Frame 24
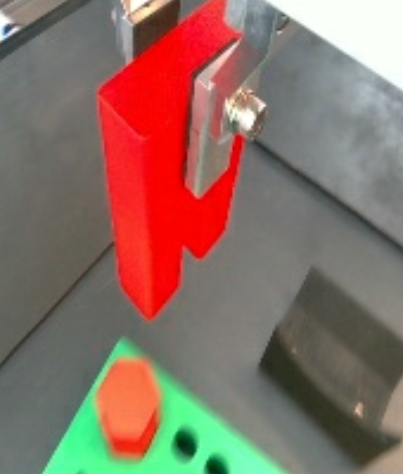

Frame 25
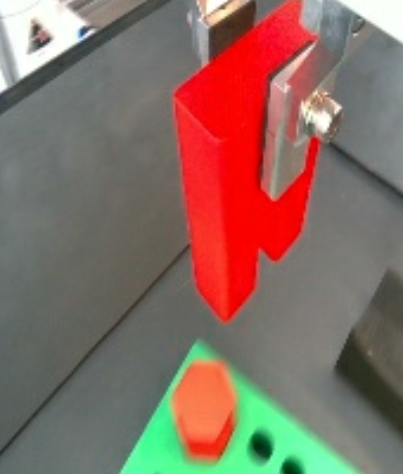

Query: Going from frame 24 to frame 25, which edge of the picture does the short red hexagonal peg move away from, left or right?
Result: left
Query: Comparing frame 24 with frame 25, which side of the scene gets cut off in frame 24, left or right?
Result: left
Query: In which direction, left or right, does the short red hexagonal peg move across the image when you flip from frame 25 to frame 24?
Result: left
